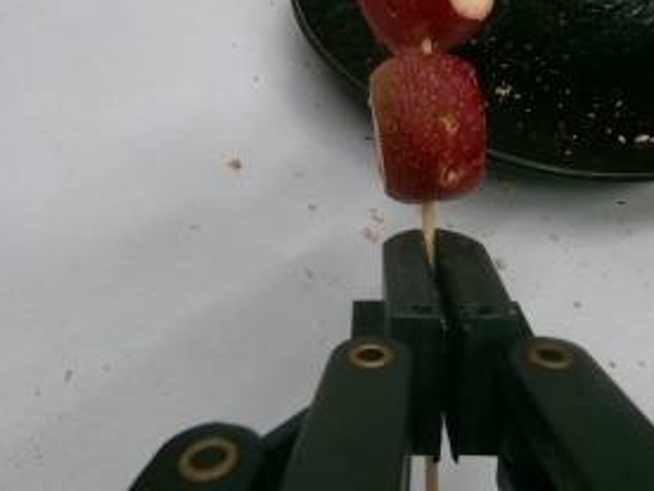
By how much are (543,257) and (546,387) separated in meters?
0.114

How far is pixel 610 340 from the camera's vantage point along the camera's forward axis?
148 mm

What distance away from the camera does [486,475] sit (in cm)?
11.9

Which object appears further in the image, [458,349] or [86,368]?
[86,368]

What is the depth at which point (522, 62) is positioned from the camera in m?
0.215

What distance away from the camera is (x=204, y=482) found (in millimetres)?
56

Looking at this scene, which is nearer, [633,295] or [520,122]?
[633,295]

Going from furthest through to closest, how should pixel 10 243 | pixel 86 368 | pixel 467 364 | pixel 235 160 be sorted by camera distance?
pixel 235 160 → pixel 10 243 → pixel 86 368 → pixel 467 364

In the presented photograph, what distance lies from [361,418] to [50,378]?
0.105 metres

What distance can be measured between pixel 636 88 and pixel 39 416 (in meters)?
0.240

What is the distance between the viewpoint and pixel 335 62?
7.10 inches

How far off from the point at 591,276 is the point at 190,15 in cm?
19.7

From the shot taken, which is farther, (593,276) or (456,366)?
(593,276)

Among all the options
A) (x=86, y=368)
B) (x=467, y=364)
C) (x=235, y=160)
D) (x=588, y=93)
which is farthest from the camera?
(x=588, y=93)

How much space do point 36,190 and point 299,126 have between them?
8.9cm

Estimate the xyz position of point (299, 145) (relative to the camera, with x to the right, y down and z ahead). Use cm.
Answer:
(-0.9, -3.6, 18.8)

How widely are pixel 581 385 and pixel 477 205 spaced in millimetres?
122

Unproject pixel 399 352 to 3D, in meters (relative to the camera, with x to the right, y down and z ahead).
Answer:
(0.010, 0.015, 0.073)

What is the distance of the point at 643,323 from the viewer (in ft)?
0.500

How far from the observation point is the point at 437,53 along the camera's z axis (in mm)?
96

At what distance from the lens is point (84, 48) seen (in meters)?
0.212

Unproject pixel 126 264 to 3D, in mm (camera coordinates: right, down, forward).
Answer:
(-58, 6, 156)

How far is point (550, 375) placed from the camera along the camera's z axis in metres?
0.064
